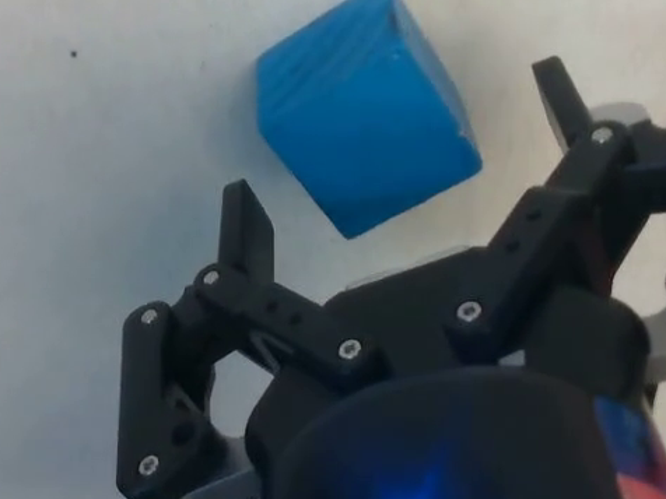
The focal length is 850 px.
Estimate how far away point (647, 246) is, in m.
0.33
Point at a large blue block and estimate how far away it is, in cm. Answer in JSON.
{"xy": [361, 112], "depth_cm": 24.0}
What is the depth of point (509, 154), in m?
0.31
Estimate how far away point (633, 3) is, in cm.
27.1
